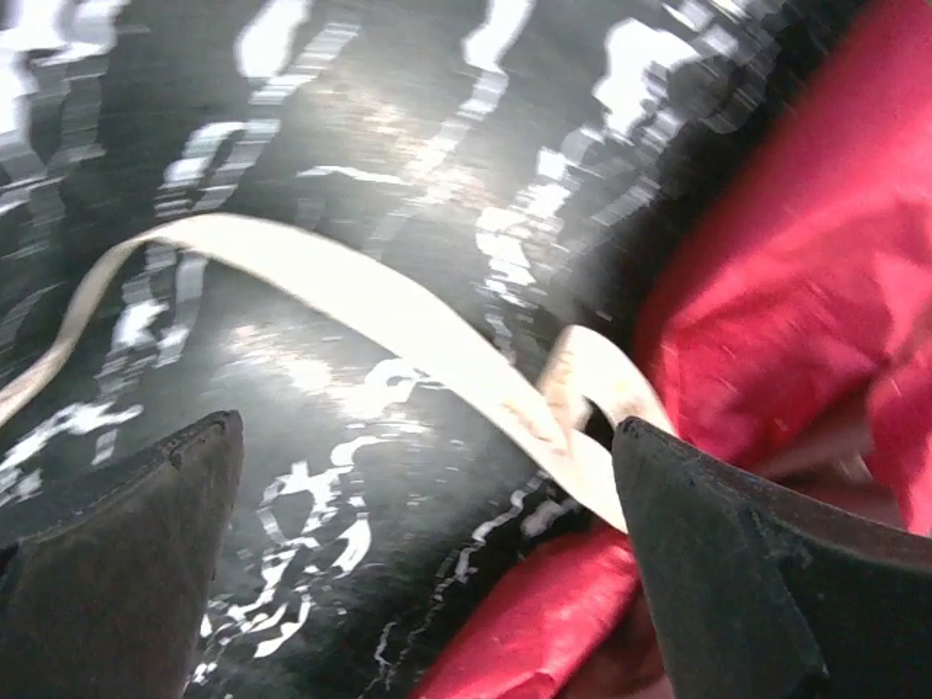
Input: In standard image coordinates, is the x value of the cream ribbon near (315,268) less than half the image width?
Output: Yes.
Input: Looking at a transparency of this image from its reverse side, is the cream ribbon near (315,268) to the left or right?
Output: Right.
